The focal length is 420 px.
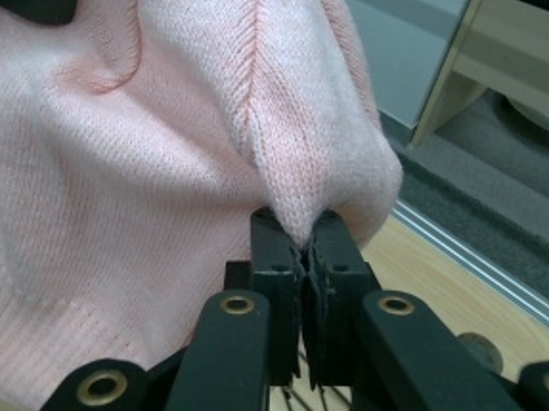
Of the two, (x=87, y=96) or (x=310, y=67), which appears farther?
(x=87, y=96)

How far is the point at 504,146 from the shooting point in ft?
5.286

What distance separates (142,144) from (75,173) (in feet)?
0.130

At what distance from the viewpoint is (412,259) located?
1.613 feet

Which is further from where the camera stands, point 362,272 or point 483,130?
point 483,130

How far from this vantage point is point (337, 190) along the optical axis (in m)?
0.105

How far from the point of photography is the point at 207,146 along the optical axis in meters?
0.116

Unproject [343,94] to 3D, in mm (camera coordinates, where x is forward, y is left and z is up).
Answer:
(105, -17, 28)

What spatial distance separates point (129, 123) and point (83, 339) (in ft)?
0.313

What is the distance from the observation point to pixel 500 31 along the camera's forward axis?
1.209 meters

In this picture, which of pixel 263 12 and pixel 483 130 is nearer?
pixel 263 12

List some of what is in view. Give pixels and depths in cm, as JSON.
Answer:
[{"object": "pink hat", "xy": [299, 195], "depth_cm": 9.8}]

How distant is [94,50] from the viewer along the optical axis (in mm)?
130

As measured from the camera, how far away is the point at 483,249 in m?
1.263

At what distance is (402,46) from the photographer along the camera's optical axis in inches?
55.44

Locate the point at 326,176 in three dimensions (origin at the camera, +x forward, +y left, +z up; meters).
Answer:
(0.099, -0.012, 0.007)

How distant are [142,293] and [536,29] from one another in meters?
1.336

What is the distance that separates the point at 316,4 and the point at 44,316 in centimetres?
15.3
